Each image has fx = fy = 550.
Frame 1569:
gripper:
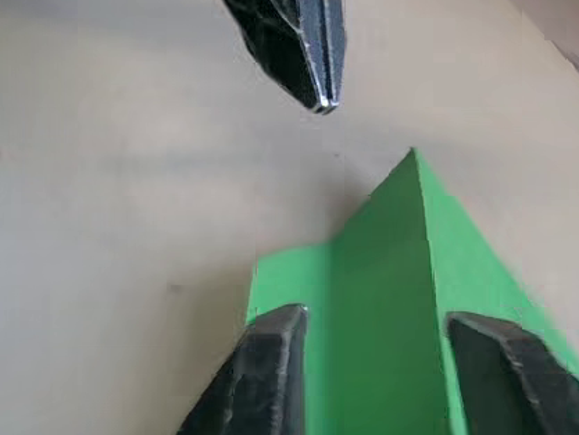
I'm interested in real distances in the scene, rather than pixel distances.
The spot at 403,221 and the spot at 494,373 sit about 3 inches from each other.
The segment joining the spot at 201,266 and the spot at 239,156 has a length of 2 inches.
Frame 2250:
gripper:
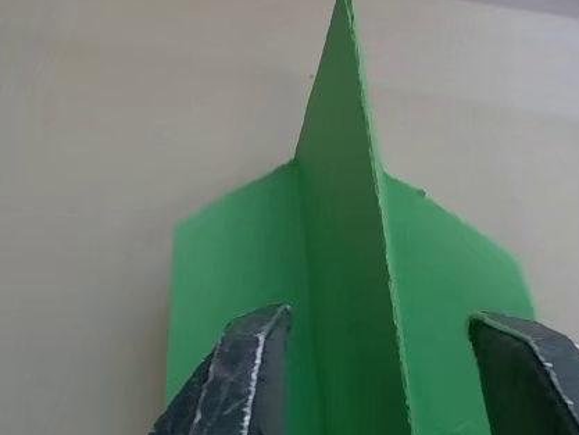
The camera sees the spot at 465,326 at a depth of 5 inches.
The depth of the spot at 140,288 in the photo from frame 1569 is 6 inches.
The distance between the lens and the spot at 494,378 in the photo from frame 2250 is 3 inches.
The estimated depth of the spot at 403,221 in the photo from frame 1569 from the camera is 6 inches.
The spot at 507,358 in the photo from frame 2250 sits 3 inches from the camera.
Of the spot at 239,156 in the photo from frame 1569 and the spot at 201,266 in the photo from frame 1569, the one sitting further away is the spot at 239,156 in the photo from frame 1569.
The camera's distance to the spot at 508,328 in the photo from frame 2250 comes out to 3 inches.
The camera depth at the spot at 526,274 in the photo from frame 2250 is 5 inches.
